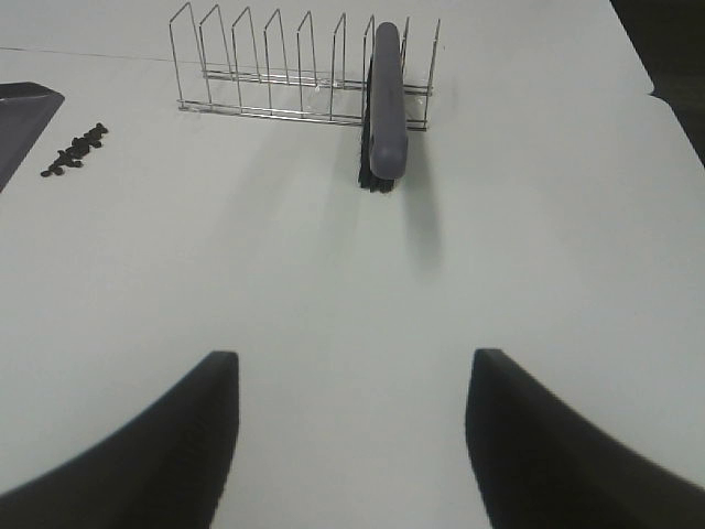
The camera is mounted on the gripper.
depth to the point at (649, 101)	68.2 cm
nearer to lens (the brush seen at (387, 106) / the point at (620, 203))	The brush seen at (387, 106)
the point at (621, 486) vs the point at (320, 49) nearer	The point at (621, 486)
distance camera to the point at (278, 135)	62.6 cm
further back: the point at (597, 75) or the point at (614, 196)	The point at (597, 75)
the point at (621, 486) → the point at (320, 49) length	77.8 cm
